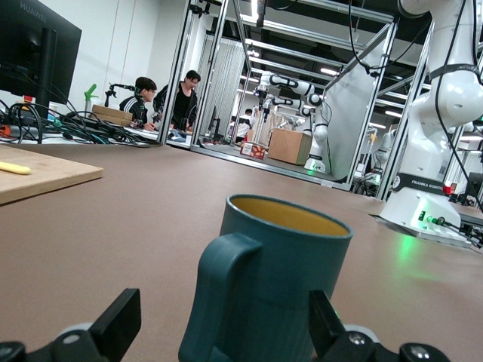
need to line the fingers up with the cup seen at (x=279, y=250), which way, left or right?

right

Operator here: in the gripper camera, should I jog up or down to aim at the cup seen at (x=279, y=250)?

up

